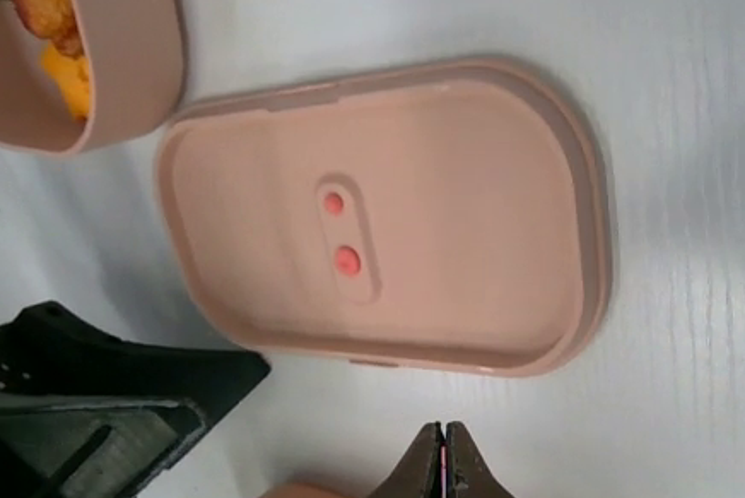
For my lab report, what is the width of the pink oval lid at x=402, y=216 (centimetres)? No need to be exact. ~10 centimetres
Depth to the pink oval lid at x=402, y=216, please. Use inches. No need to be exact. ~9 inches
